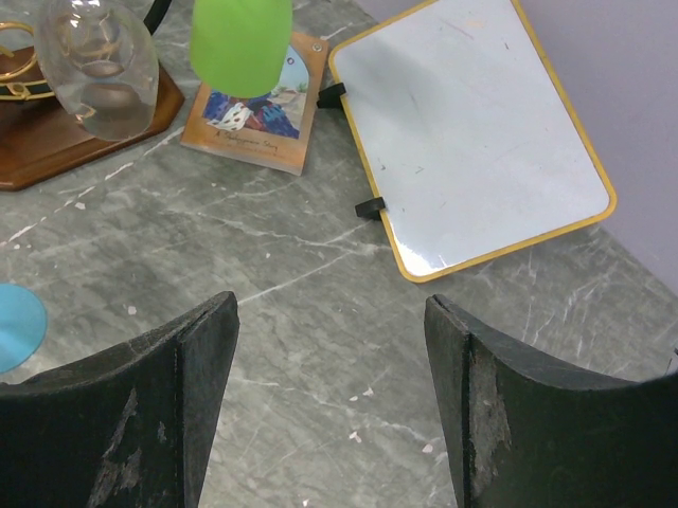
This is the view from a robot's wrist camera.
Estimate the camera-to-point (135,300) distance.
367 mm
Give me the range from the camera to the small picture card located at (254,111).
461 mm
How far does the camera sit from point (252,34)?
310 mm
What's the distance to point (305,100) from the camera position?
483 mm
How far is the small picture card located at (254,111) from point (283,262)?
177 mm
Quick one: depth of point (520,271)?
495 mm
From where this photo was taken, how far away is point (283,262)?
417 mm
